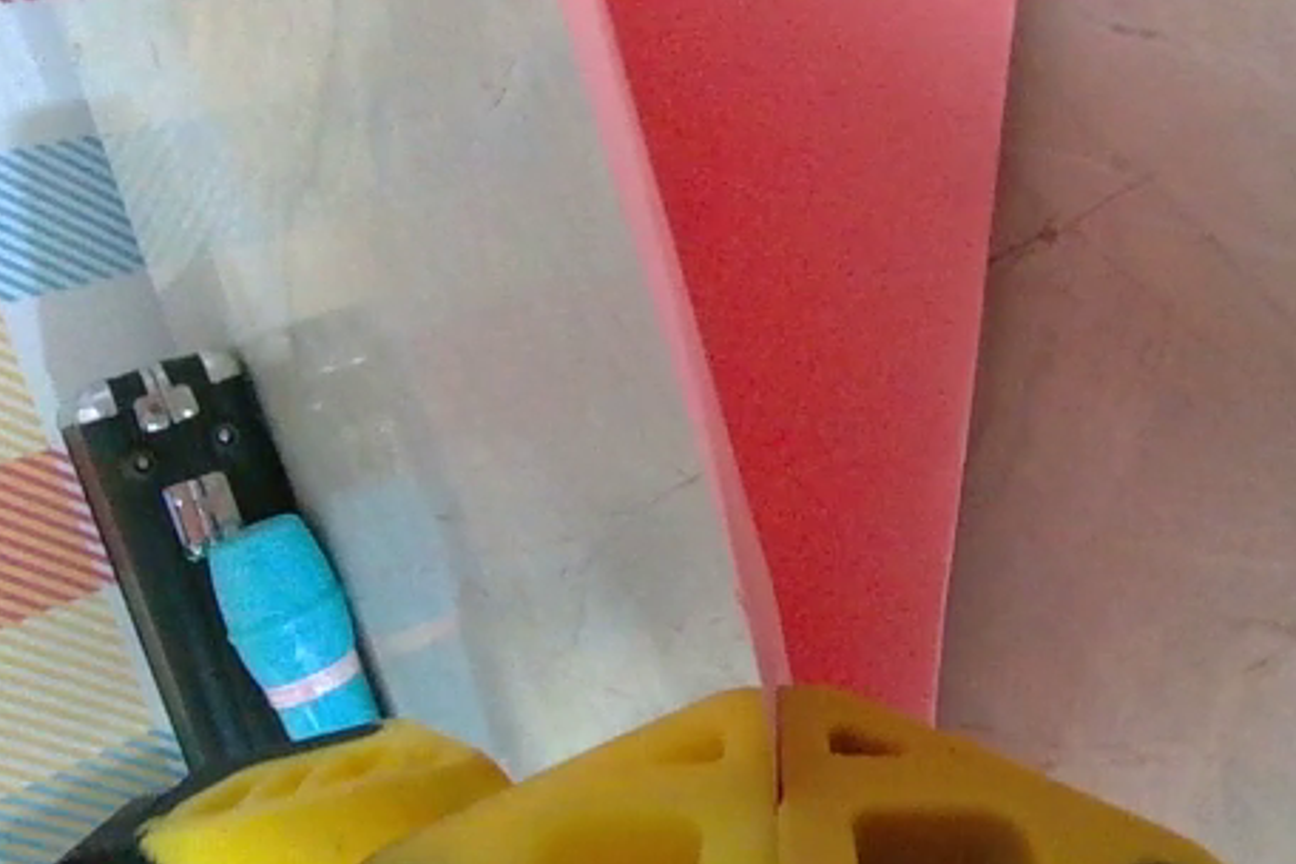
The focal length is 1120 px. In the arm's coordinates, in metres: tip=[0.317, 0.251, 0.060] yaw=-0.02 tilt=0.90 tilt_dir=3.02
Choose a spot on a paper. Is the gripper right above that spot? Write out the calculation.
Paper: at (831, 100)
Where the gripper would land: (1136, 542)
Error right in the image ≈ -0.038 m
Error up in the image ≈ 0.044 m
Image right, in the arm's axes = (cos(yaw), sin(yaw)) = (cos(-0.02), sin(-0.02)) = (1.000, -0.020)
Image up, in the arm's axes = (-sin(yaw), cos(yaw)) = (0.020, 1.000)
Move = error right * image right + error up * image up = -0.038 * (1.000, -0.020) + 0.044 * (0.020, 1.000) = (-0.037, 0.045) m
New position = tip + move = (0.317, 0.251) + (-0.037, 0.045) = (0.280, 0.296) m
Distance to move = sqrt((-0.037)^2 + 0.045^2) = 0.058 m
Lined up (within 0.02 m)? 0.058 >= 0.02, so no
